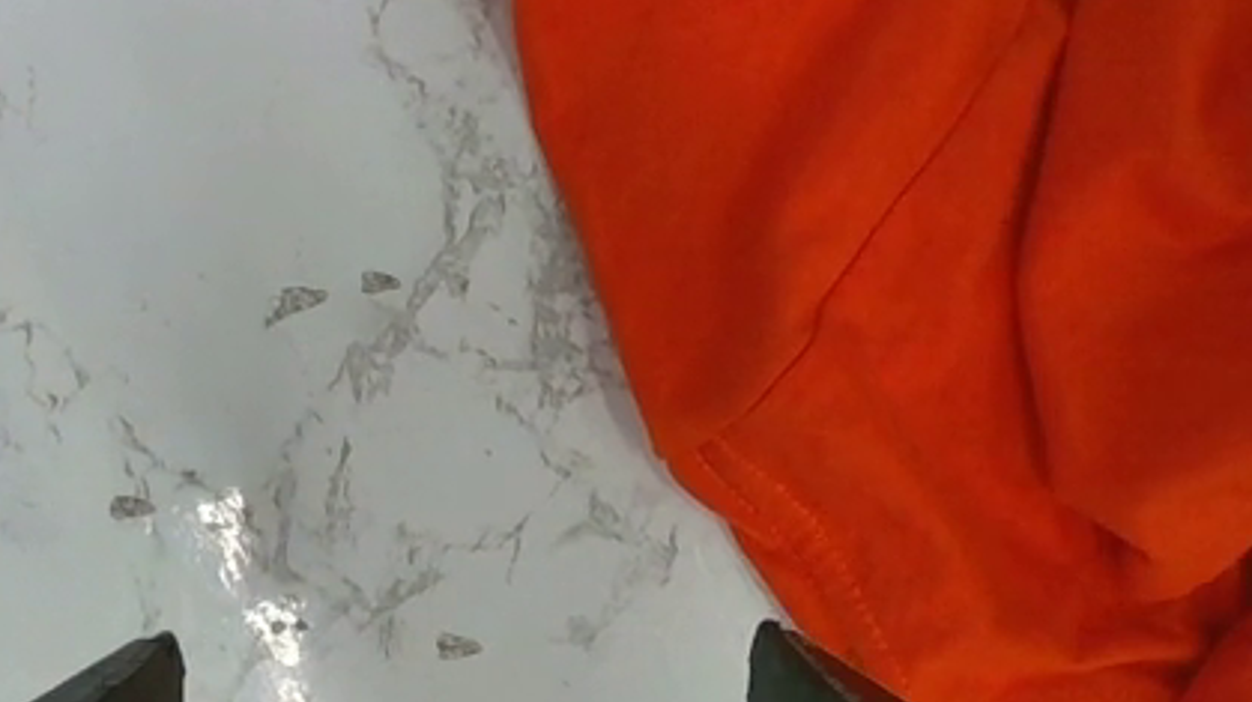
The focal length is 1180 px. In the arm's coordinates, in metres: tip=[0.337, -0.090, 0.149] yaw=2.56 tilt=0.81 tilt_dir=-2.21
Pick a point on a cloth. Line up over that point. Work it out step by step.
Cloth: at (978, 120)
Going straight down, the gripper lands at: (433, 549)
Error right in the image ≈ 0.129 m
Error up in the image ≈ 0.101 m
Image right, in the arm's axes = (cos(yaw), sin(yaw)) = (cos(2.56), sin(2.56)) = (-0.836, 0.549)
Image up, in the arm's axes = (-sin(yaw), cos(yaw)) = (-0.549, -0.836)
Move = error right × image right + error up × image up = 0.129 × (-0.836, 0.549) + 0.101 × (-0.549, -0.836) = (-0.163, -0.014) m
New position = tip + move = (0.337, -0.090) + (-0.163, -0.014) = (0.174, -0.104) m
Distance to move = √((-0.163)² + (-0.014)²) = 0.164 m
Lined up before moving (within 0.02 m)? 0.164 ≥ 0.02, so no
